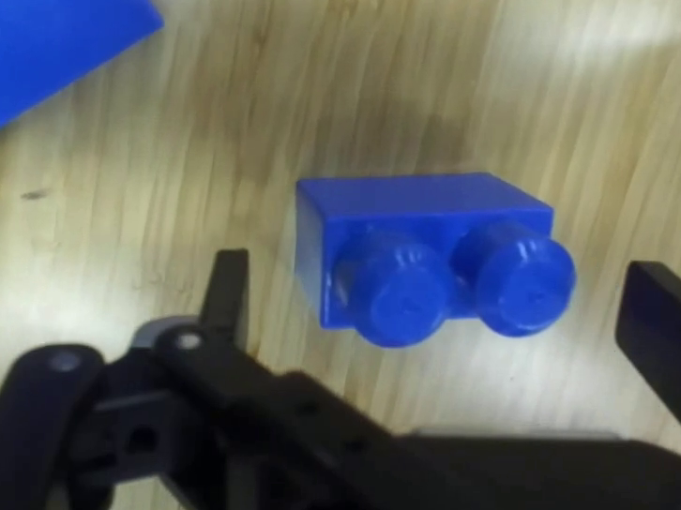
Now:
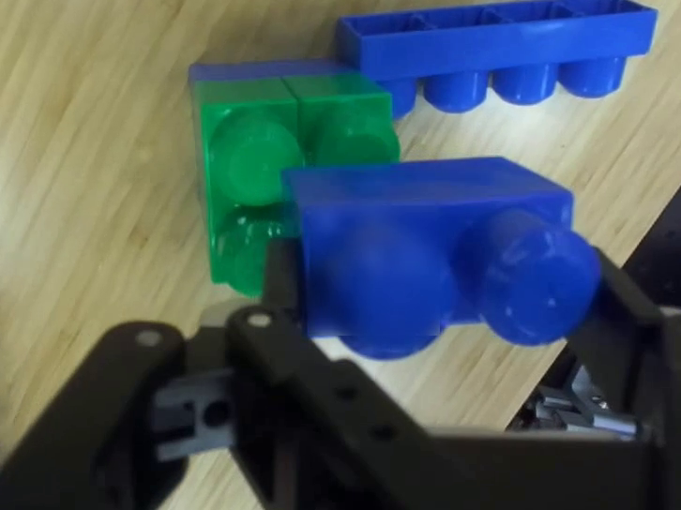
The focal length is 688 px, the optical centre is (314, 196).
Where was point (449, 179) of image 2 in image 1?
moved
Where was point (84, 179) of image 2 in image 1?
[658, 247]
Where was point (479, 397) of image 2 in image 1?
out of view
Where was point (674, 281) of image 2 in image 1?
out of view
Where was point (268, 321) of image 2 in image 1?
on the gripper
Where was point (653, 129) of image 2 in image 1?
out of view
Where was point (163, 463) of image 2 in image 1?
on the gripper
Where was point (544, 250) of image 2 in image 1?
moved
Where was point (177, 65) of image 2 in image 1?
out of view
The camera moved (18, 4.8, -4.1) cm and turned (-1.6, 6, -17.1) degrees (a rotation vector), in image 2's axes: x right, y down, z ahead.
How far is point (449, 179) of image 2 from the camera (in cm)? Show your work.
Same point in image 1: it moved, so can't triangulate
Depth by eye ≈ 16.8 cm
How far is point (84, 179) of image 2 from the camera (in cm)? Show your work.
Same point in image 1: (658, 247)
Lens distortion: small
Without the rotation = (658, 247) rotated by (1.6, -6, 17.1) degrees = (547, 310)
Shift in x = 547 - 84 = 463 px
Pixels from centre = 547 - 314 = 233 px
Depth = (focal length · move right - pixels from centre · move ahead) / shift = (688 · 18 - 233 · (-4.1)) / 463 = (12384 - (-955.3)) / 463 = 13339.3 / 463 = 28.8 cm
